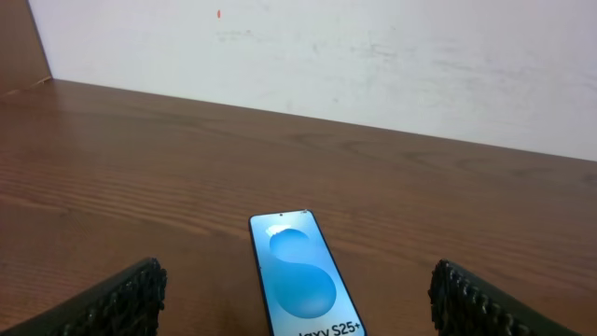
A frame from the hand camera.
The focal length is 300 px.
How far ahead of your fingertips is the phone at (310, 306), counting only the way the gripper faces? Answer in m. Digits only.
=> 0.106
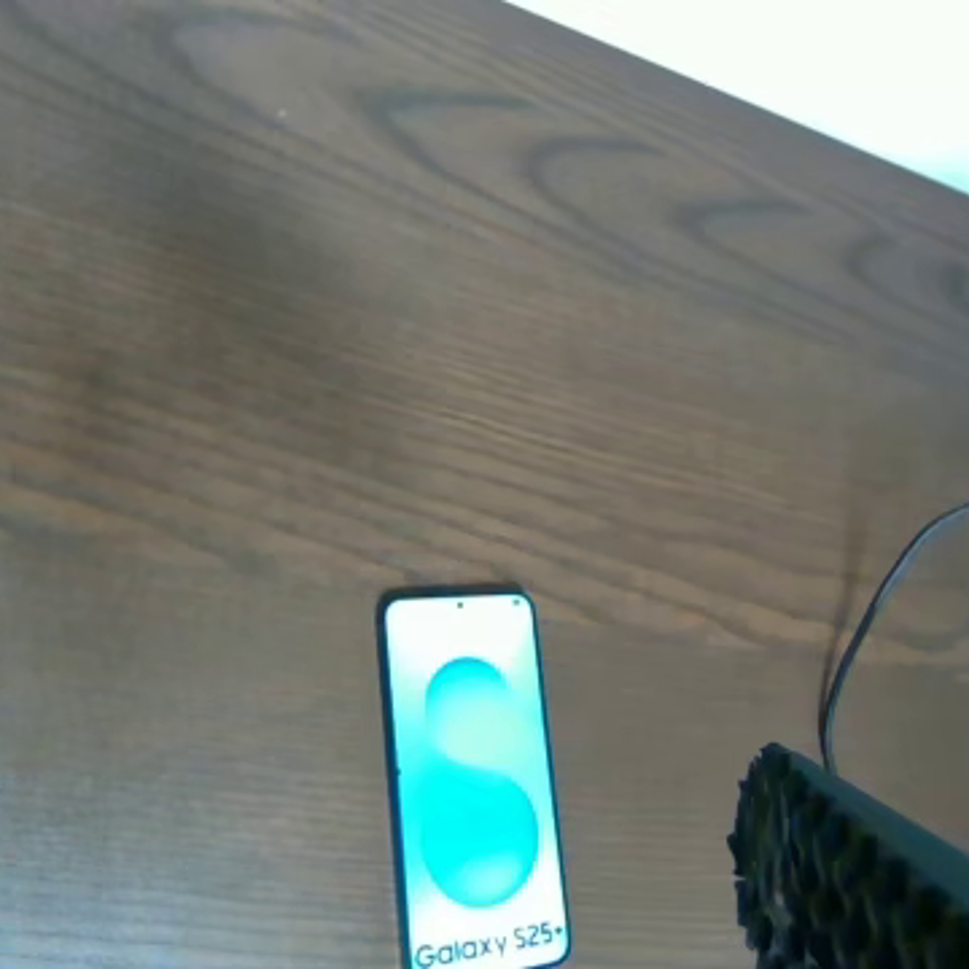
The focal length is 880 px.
How far ahead of your fingertips is the phone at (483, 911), counting only the way the gripper faces? Answer in m. Digits only.
=> 0.175
